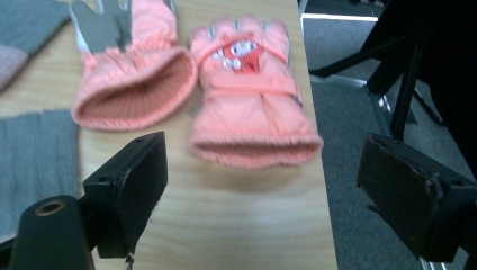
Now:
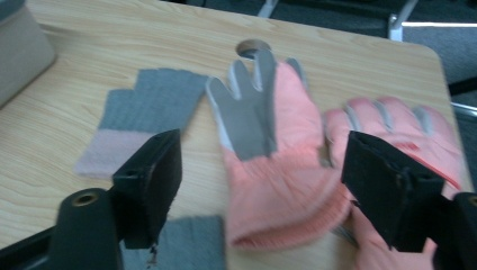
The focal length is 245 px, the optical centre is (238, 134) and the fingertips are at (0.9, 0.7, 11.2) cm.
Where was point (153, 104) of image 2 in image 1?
[3, 22]
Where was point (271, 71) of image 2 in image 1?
out of view
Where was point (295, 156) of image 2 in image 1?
[147, 45]
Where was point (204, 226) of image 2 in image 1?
[54, 117]
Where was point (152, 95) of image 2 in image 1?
[3, 16]
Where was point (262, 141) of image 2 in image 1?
[118, 39]
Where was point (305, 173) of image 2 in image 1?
[152, 53]
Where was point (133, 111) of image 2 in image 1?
out of view
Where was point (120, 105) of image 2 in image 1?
out of view
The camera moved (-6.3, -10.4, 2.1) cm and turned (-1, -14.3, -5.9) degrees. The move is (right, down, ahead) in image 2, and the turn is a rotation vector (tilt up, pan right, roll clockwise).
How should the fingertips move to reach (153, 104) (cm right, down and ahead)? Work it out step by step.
Same point in image 1: (3, 22)
Lens distortion: small
Corrected for the turn = (3, 22) rotated by (1, 14.3, 5.9) degrees = (108, 19)
Shift in y = 19 − 104 = -85 px
Pixels from centre = 19 − 134 = -115 px
Depth = (focal length × move down − pixels from centre × move ahead) / shift = (245 × (-10.4) − (-115) × 2.1) / (-85) = (-2548 − (-241.5)) / (-85) = -2306.5 / (-85) = 27.1 cm
Right of the camera = (x − centre x) × depth / focal length = (153 − 238) × 27.1 / 245 = -9.4 cm
Down from the camera = (y − centre y) × depth / focal length = (104 − 134) × 27.1 / 245 = -3.3 cm
From the fingertips = (right, down, depth) − fingertips = (-9.4, -3.3, 27.1) − (0.9, 0.7, 11.2) = (-10.3, -4.0, 15.9) cm
Between the fingers? no
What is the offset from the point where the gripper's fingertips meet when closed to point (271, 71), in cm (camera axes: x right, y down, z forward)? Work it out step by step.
Same point in image 1: out of view, so can't triangulate
Estimated depth ≈ 27.2 cm
Right of the camera = (x − centre x) × depth / focal length = (271 − 238) × 27.2 / 245 = 3.7 cm
Down from the camera = (y − centre y) × depth / focal length = (71 − 134) × 27.2 / 245 = -7.0 cm
From the fingertips = (right, down, depth) − fingertips = (3.7, -7.0, 27.2) − (0.9, 0.7, 11.2) = (2.8, -7.7, 16.0) cm
Between the fingers? no
